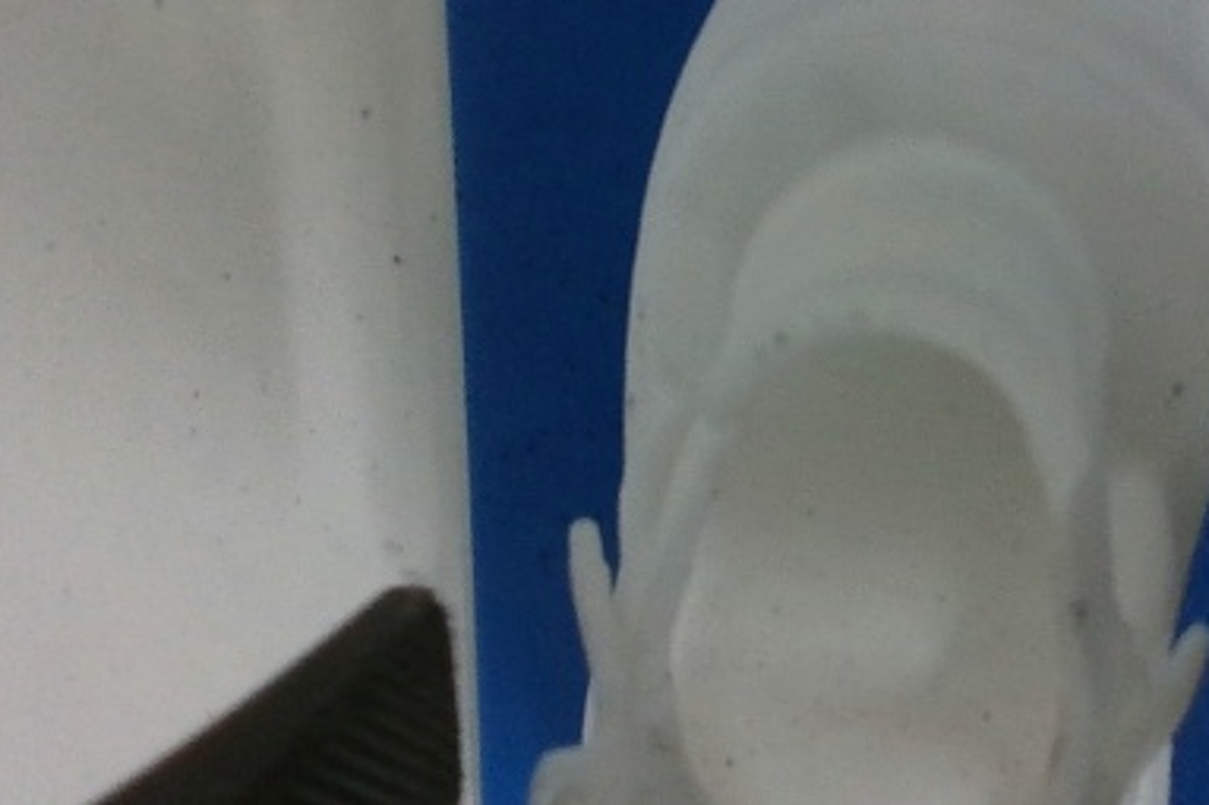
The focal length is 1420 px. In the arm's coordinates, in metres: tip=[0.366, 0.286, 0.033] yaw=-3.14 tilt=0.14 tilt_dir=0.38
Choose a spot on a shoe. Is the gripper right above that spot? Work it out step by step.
Shoe: at (923, 377)
Where the gripper would land: (870, 631)
Error right in the image ~ 0.004 m
Error up in the image ~ 0.026 m
Image right, in the arm's axes = (cos(yaw), sin(yaw)) = (cos(-3.14), sin(-3.14)) = (-1.000, -0.002)
Image up, in the arm's axes = (-sin(yaw), cos(yaw)) = (0.002, -1.000)
Move = error right * image right + error up * image up = 0.004 * (-1.000, -0.002) + 0.026 * (0.002, -1.000) = (-0.004, -0.026) m
Goal = tip + move = (0.366, 0.286) + (-0.004, -0.026) = (0.362, 0.260) m
Length of the move = sqrt((-0.004)**2 + (-0.026)**2) = 0.026 m
Lined up (within 0.02 m)? 0.026 >= 0.02, so no
